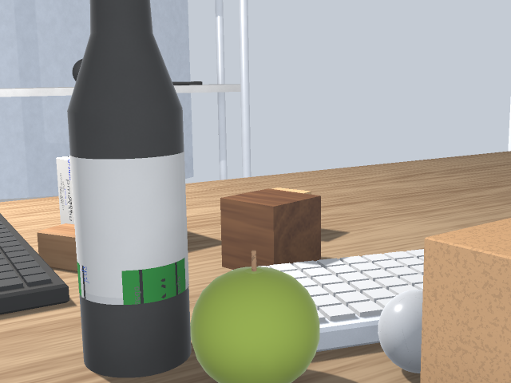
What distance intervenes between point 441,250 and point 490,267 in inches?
0.98

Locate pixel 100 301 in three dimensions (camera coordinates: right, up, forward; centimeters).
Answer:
(-8.0, -5.7, 33.2)

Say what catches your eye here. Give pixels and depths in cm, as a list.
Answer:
- cube (270,228): 48.9 cm

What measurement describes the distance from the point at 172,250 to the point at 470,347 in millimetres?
153

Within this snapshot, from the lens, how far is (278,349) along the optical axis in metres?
0.292

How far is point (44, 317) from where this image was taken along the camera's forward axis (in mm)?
426

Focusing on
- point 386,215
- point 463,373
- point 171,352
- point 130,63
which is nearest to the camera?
point 463,373

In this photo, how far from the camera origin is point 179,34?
213.48 inches

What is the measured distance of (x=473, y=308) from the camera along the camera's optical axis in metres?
0.272

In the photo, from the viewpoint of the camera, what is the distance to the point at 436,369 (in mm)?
292

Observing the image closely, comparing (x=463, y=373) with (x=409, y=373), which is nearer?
(x=463, y=373)

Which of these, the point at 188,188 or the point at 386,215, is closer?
the point at 386,215

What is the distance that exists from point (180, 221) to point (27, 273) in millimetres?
182

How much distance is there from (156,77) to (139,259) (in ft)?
0.303

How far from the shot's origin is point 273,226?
0.487 metres

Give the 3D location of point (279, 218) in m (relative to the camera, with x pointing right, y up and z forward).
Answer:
(0.019, -0.020, 0.491)

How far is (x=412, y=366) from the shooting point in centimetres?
32.3

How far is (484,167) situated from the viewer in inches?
42.52
